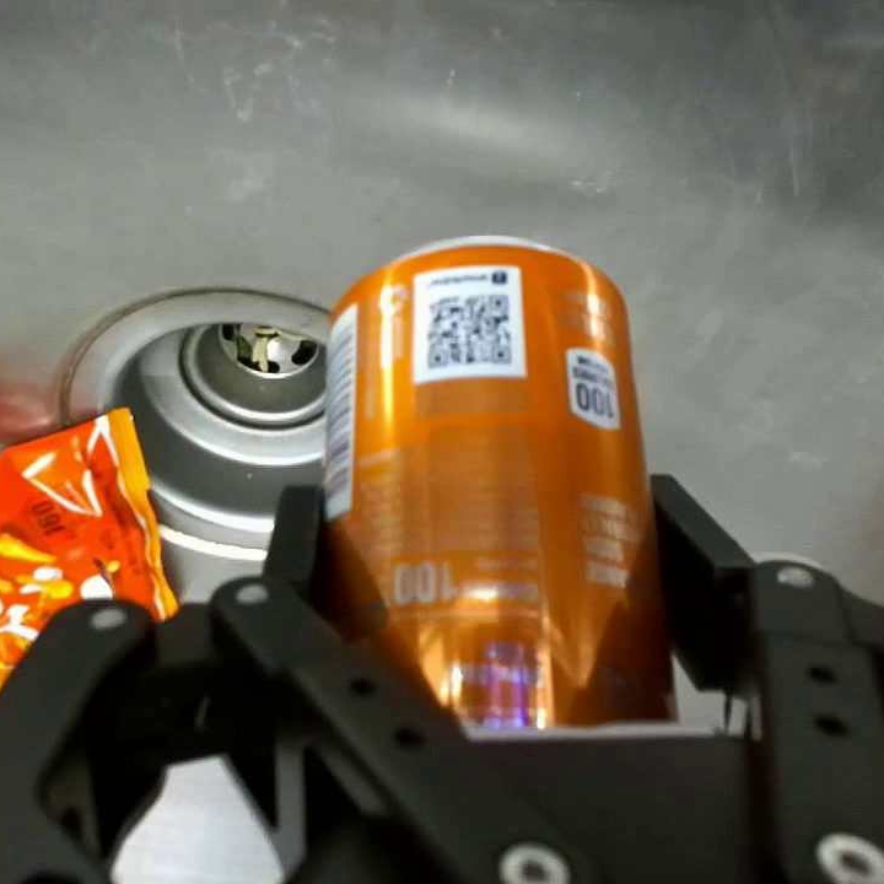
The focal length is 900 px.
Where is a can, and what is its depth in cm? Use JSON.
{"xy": [500, 454], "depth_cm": 13.4}
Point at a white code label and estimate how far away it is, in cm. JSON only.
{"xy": [470, 325], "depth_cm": 14.5}
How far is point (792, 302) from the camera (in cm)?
21.5
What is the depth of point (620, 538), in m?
0.134
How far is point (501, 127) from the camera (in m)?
0.195
